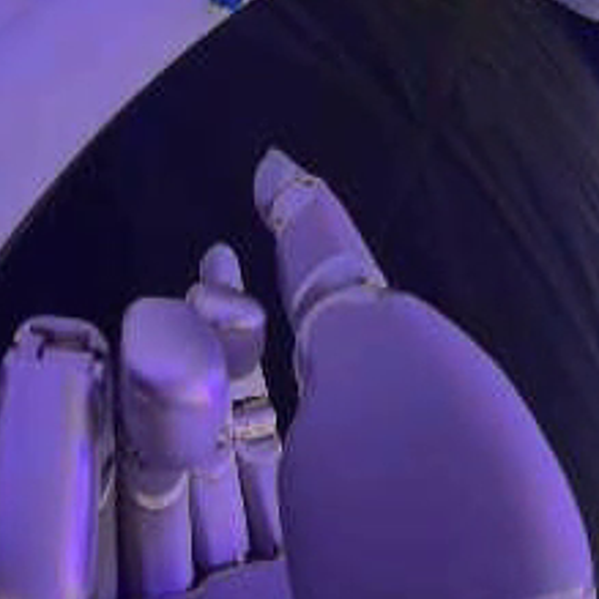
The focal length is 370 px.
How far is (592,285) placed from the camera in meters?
1.024

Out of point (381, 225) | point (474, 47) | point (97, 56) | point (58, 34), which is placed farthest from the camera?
point (474, 47)

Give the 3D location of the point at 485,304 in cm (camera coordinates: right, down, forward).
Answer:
(43.4, 0.5, 79.0)

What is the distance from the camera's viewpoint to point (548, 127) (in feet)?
3.912

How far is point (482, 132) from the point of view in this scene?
3.181 feet

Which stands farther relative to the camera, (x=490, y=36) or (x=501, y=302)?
(x=490, y=36)

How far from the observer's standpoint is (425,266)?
0.750 metres

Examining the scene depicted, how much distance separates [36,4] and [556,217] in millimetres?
1326

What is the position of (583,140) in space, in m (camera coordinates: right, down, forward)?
(1.312, -0.624, 1.343)

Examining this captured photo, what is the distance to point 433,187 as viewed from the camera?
81.9 cm

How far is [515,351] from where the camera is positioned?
79.4 centimetres

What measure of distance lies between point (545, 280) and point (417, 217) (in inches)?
18.82

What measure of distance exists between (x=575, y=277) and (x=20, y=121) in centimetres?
133.1

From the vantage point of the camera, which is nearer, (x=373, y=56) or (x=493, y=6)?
(x=373, y=56)

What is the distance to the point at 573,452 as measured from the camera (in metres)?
0.790

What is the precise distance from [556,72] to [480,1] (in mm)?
538

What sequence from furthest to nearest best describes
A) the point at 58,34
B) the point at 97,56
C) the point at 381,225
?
1. the point at 381,225
2. the point at 97,56
3. the point at 58,34

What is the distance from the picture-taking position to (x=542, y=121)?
3.881 feet

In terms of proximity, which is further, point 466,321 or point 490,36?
point 490,36

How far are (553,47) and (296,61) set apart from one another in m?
1.766

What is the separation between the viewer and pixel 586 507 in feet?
2.487

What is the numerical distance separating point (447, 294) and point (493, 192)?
35.0 cm

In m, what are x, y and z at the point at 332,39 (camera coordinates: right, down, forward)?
(0.078, -0.518, 0.828)
